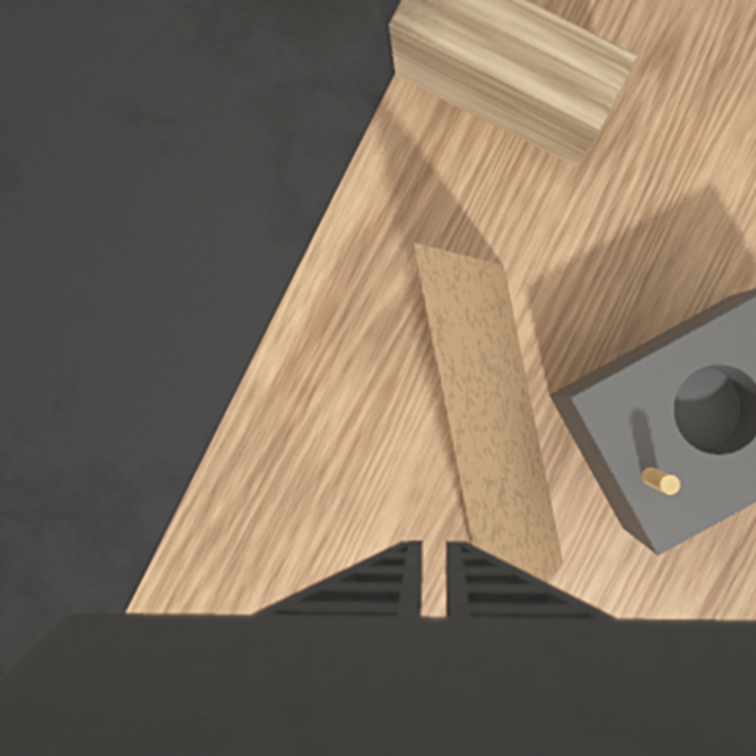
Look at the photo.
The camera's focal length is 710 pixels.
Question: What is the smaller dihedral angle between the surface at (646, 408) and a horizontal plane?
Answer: ~0°.

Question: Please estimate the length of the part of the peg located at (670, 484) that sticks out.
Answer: ~2.4 cm.

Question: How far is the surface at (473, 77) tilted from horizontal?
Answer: ~90°.

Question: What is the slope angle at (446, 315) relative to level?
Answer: ~67°.

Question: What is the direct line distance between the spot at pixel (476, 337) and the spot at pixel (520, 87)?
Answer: ~10.3 cm.

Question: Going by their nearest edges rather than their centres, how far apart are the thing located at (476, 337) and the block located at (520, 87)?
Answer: ~5.7 cm.

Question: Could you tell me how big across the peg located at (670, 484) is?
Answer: ~0.7 cm.

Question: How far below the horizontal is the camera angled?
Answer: ~85°.

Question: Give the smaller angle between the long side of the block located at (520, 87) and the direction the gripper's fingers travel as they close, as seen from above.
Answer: ~27°.

